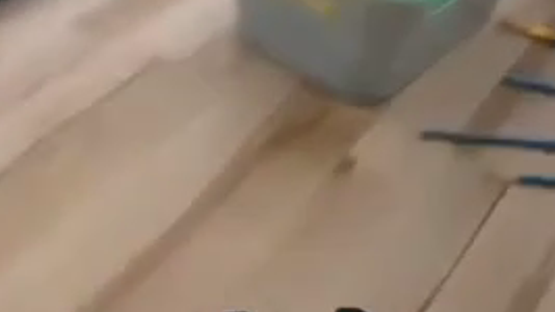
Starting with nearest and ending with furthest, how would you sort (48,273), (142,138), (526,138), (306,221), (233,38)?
(48,273)
(306,221)
(142,138)
(526,138)
(233,38)

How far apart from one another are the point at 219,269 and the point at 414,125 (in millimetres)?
167

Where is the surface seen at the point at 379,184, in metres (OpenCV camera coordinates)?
(0.058, 0.017, 0.393)

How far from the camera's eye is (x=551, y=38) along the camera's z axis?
0.513m

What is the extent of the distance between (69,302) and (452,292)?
0.190 meters

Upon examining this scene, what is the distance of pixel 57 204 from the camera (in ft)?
1.166

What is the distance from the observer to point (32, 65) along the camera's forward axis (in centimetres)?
43.7

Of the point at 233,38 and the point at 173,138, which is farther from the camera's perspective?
the point at 233,38

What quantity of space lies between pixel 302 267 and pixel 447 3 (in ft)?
0.642

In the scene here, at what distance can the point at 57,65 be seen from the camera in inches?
17.30

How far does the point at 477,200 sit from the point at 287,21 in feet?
0.522

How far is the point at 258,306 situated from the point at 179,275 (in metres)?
0.043

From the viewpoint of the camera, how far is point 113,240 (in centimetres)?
34.3

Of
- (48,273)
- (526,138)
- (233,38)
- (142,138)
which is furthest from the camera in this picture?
(233,38)

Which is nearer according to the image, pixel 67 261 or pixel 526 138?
pixel 67 261

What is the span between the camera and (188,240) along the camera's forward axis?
349 mm

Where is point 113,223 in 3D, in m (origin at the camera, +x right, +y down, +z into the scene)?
(-0.087, 0.036, 0.350)

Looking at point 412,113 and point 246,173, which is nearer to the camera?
point 246,173

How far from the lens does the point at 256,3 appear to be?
0.446m

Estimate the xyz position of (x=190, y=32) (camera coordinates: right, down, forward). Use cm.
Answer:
(-6.2, -8.6, 48.0)

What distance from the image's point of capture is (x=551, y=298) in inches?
13.65

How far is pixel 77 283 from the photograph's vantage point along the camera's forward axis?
0.322 m

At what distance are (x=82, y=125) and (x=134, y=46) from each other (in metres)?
0.085
